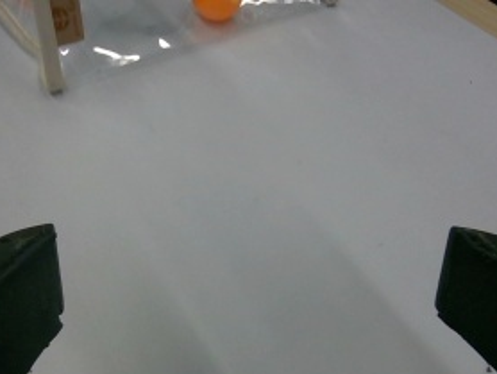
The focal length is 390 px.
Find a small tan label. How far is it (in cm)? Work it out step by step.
Position in the image: (70, 22)
Endpoints: (53, 23), (82, 18)
Span in the image = √((82 − 53)² + (23 − 18)²) = 29 px
True span ≈ 1.6 cm
Distance from the camera = focal length × true span / span in the image = 390 × 1.6 / 29 = 21.5 cm
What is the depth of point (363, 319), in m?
0.185
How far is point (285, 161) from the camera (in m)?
0.233
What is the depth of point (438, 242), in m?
0.211
